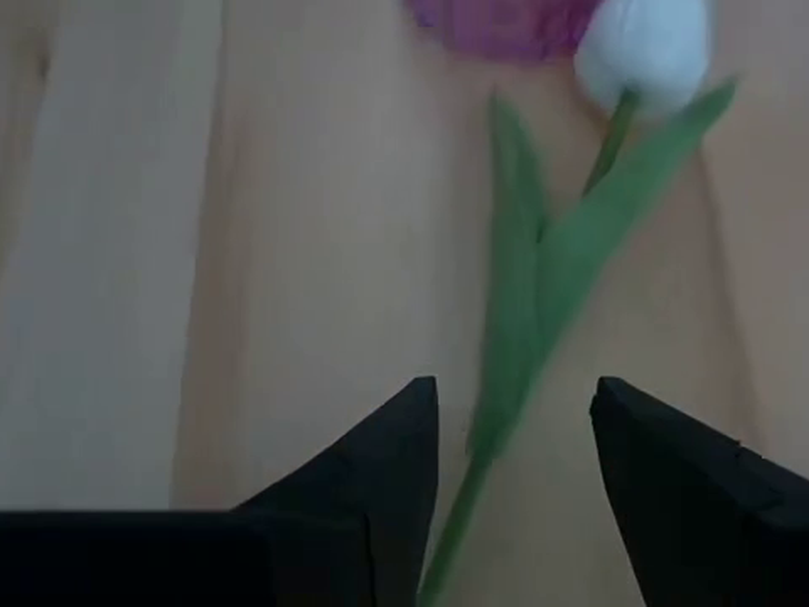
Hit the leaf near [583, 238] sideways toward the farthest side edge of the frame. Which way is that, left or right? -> left
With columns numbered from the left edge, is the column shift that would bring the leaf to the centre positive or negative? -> negative
